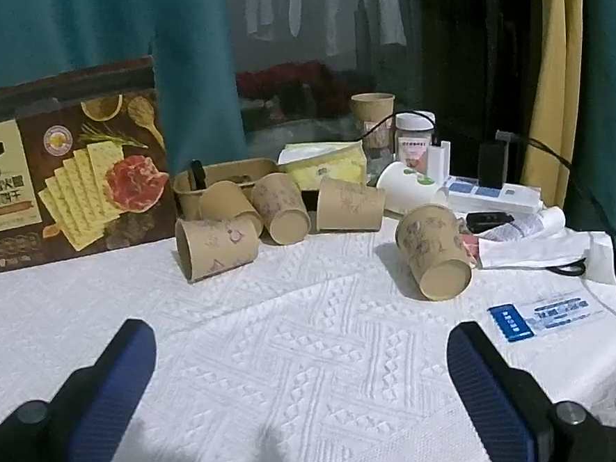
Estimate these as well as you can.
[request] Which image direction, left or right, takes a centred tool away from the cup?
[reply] left
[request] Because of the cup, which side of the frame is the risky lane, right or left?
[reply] right
